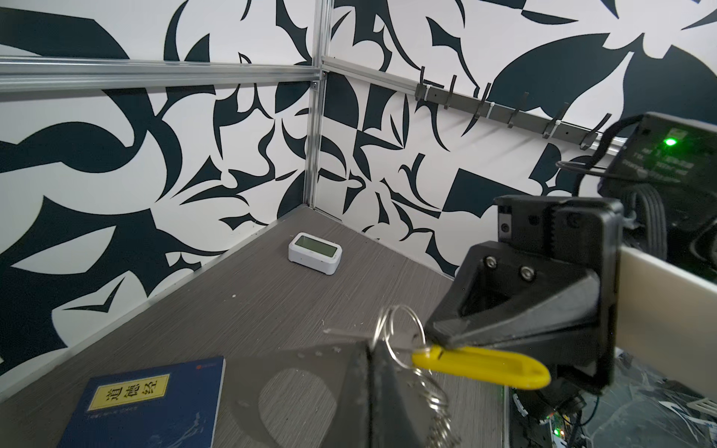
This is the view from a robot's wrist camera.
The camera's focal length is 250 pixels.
Input: Width of the small white clock at (314, 252) please. [millimetres] A rough figure will do.
Output: 81mm
Input: Which is closer to where the photo was taken from, the blue book at (150, 408) or the small white clock at (314, 252)?
Output: The blue book
Input: What length does the small white clock at (314, 252) have, in millimetres? A rough figure will do.
Output: 141mm
